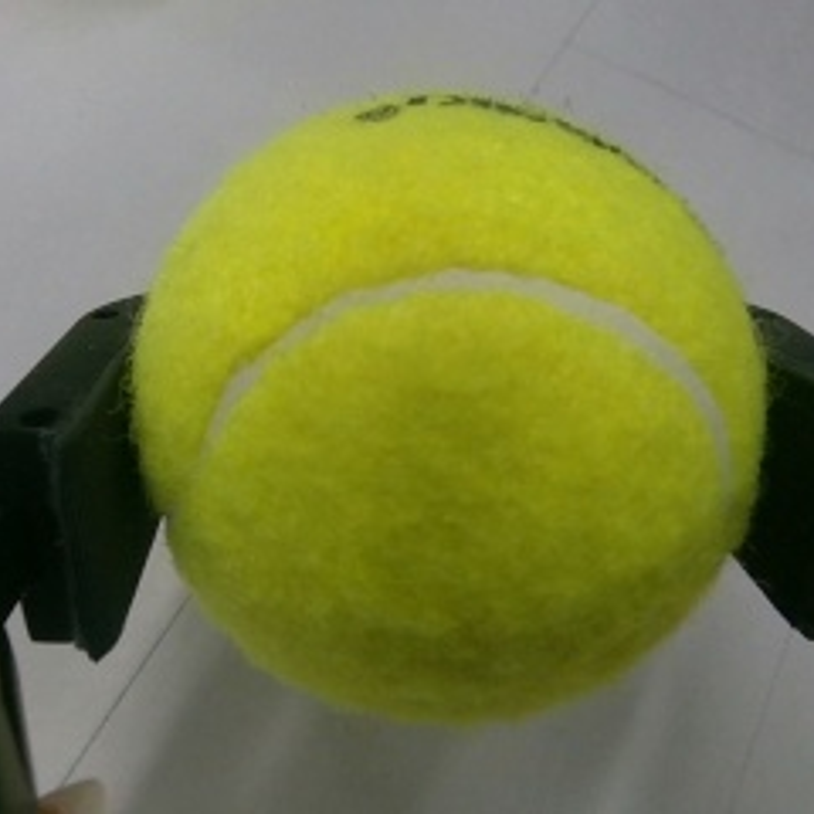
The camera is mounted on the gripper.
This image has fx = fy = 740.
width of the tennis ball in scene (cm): 6.8
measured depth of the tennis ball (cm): 6.6
